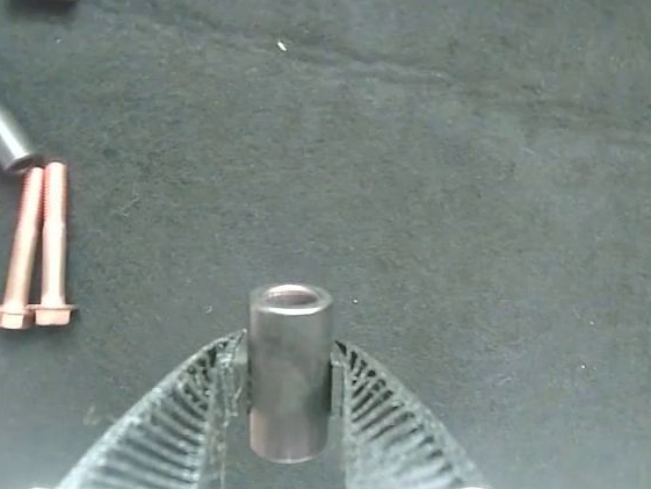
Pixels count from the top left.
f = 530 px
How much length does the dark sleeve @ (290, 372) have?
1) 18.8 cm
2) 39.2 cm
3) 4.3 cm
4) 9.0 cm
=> 3) 4.3 cm
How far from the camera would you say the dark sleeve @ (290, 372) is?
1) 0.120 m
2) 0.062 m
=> 1) 0.120 m
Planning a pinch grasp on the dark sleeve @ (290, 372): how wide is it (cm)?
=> 1.9 cm
